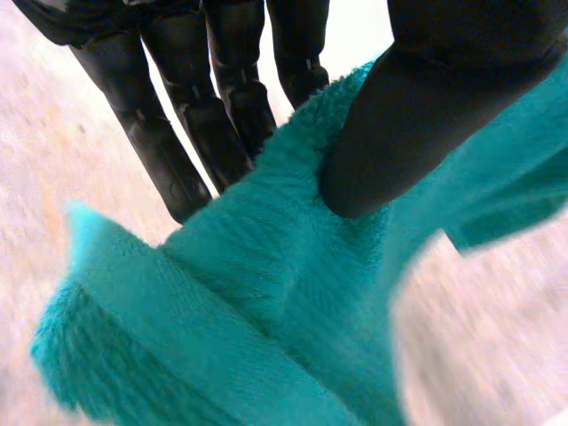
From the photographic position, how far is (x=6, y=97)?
1.964ft

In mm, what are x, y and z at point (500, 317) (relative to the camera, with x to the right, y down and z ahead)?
(370, 174, 594)

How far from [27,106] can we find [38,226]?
0.752ft

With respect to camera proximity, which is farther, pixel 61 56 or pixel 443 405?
pixel 61 56

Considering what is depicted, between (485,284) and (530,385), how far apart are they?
0.550ft

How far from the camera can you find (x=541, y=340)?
23.24 inches

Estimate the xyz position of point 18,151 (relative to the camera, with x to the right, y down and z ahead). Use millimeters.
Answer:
(-438, -106, 568)

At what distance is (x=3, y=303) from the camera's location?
0.486 m

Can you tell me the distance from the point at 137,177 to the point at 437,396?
0.594 metres

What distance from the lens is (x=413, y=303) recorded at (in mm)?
578

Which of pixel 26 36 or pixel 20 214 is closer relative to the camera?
pixel 20 214

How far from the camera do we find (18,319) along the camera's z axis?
1.580 ft

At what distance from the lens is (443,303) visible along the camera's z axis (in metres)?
0.587

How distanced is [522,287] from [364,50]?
579 mm

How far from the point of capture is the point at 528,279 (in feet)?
2.063

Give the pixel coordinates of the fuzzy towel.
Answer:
(265, 301)

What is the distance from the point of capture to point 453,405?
0.530m
